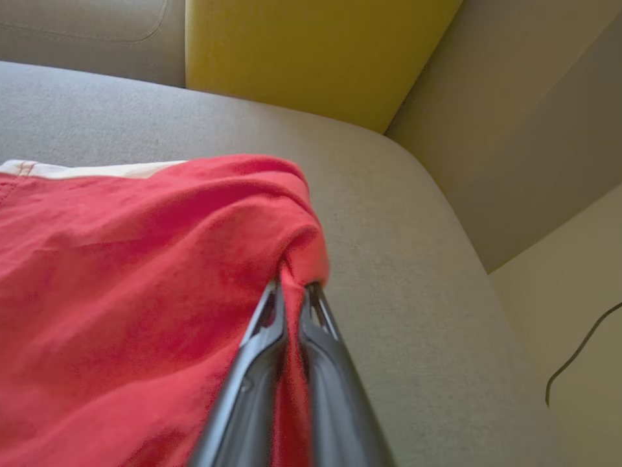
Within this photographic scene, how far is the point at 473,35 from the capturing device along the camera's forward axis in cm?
33.7

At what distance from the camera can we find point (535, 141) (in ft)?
1.036

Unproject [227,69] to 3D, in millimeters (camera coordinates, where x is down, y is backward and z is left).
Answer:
(-194, -373, 99)

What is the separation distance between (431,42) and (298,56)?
0.153 metres

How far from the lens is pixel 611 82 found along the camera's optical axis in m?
0.280

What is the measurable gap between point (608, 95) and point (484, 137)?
10.4cm

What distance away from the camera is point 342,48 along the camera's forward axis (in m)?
0.365

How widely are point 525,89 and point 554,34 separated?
45 millimetres

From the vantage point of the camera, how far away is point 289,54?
0.365 meters

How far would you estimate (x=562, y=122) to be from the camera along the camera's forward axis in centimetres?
30.7

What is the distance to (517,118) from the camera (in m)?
0.295

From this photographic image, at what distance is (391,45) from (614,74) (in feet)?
0.666

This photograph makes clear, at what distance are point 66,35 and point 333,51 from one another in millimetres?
362

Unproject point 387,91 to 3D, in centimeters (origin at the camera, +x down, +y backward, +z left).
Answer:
(-18.2, -41.9, -9.8)

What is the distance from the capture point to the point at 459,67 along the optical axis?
356 millimetres

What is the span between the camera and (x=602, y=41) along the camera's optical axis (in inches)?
9.82

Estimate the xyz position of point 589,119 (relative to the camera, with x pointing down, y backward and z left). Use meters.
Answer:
(-0.108, -0.314, -0.263)
